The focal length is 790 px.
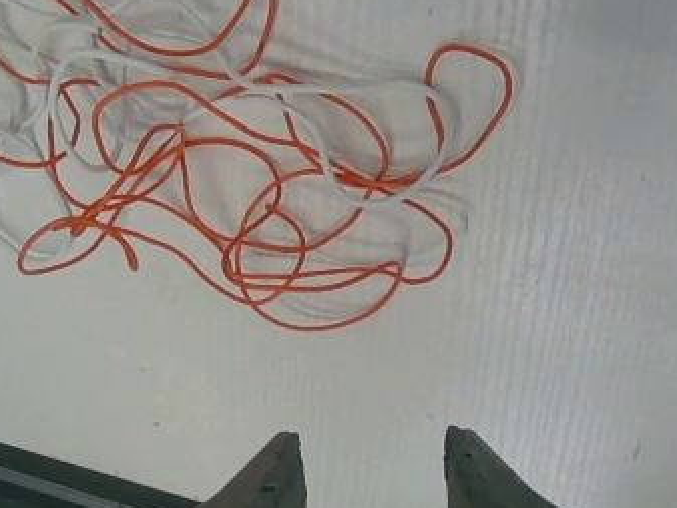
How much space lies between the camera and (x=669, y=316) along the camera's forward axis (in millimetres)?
257

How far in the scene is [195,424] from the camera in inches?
13.97

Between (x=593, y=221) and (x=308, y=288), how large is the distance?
9.8cm

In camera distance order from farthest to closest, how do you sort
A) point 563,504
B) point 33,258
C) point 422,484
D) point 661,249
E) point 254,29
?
point 33,258, point 422,484, point 563,504, point 254,29, point 661,249

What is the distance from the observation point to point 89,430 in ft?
1.253

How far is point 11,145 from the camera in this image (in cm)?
33.1

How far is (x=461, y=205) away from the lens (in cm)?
27.1

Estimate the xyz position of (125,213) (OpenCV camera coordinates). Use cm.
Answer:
(-8.5, -1.5, 32.3)

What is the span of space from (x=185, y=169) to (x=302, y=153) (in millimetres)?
48

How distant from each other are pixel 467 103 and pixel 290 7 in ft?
0.216

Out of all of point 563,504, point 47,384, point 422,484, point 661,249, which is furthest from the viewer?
point 47,384

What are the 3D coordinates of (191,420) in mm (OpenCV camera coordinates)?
(-67, 76, 354)

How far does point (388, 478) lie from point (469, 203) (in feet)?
0.421

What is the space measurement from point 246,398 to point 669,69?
208 millimetres

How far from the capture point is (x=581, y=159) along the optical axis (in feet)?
0.820

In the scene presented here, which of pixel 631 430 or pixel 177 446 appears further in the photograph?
pixel 177 446

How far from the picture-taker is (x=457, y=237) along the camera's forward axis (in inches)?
10.81

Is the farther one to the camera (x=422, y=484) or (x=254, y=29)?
(x=422, y=484)

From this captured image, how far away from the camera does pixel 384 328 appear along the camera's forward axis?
0.299 metres

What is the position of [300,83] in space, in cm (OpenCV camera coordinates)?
(-1.2, -5.7, 27.3)

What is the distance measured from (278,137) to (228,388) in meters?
0.116

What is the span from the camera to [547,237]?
263 millimetres

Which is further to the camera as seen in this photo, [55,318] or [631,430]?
[55,318]
